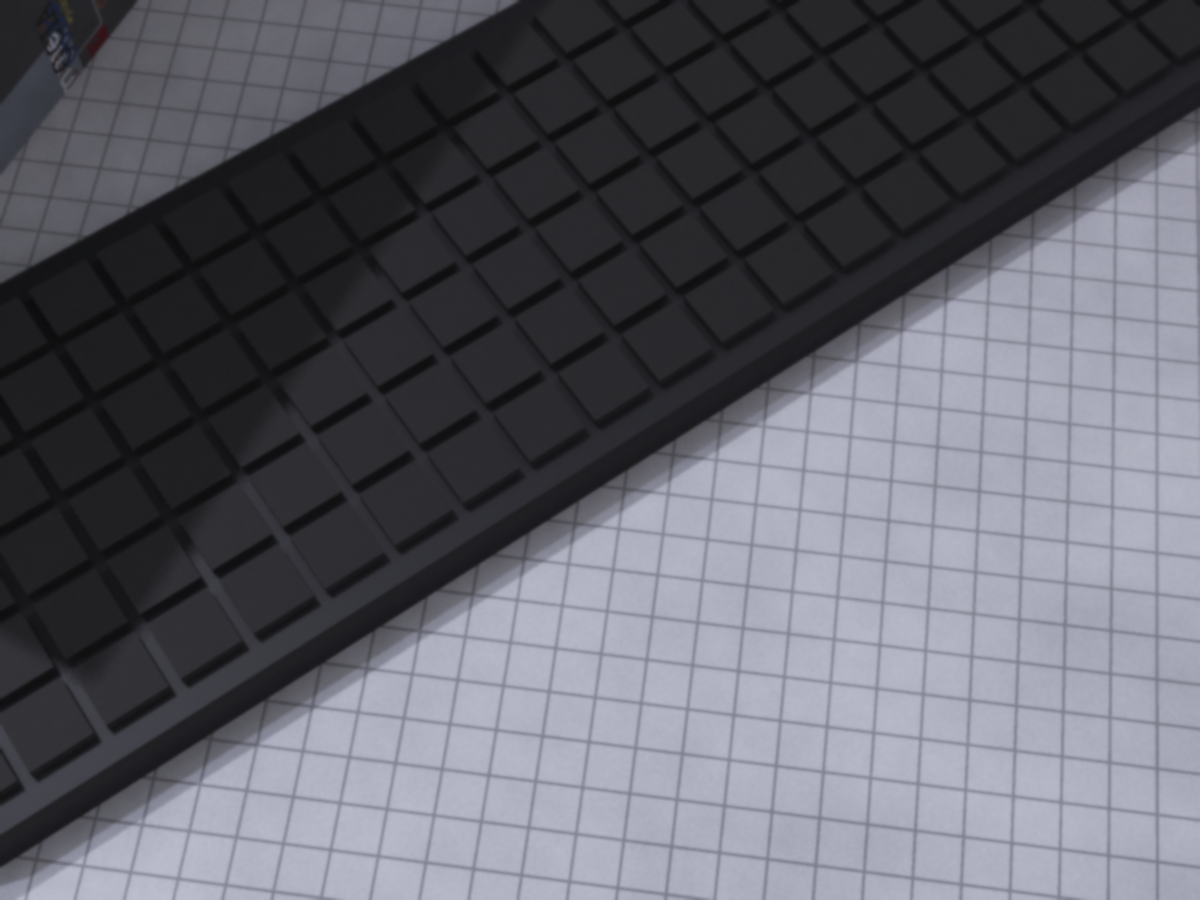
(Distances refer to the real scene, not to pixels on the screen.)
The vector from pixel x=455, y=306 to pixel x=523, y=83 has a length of 7 cm.
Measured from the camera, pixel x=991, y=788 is 42 cm away.
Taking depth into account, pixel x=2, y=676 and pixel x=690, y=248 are 19 cm apart.
